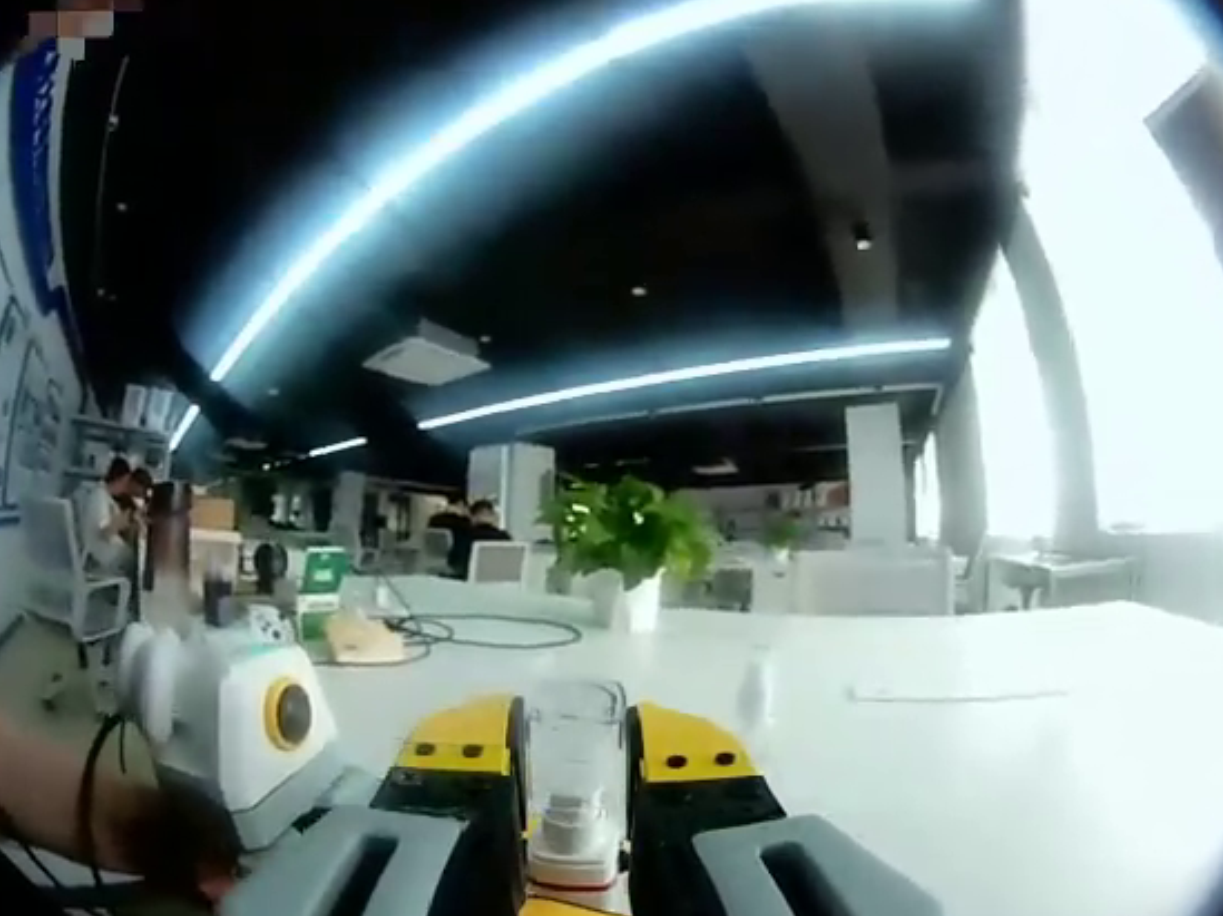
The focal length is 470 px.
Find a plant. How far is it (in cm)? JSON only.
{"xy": [633, 529], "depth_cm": 88.3}
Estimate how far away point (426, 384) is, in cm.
415.2
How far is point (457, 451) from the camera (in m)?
5.531
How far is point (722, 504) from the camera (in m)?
5.255
